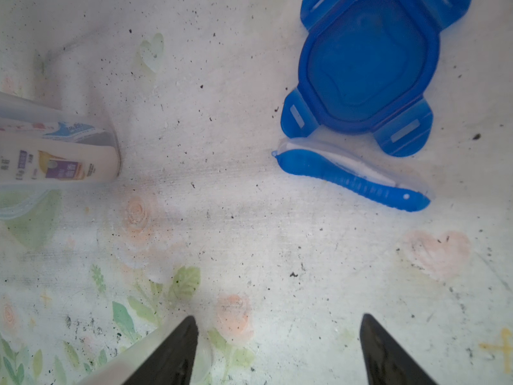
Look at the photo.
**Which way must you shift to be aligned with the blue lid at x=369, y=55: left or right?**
right

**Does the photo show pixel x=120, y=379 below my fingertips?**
yes

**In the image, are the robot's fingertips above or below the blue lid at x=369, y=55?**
below

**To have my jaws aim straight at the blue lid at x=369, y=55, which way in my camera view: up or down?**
up

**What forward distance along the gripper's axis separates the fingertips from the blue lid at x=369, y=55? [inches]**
4.3 inches

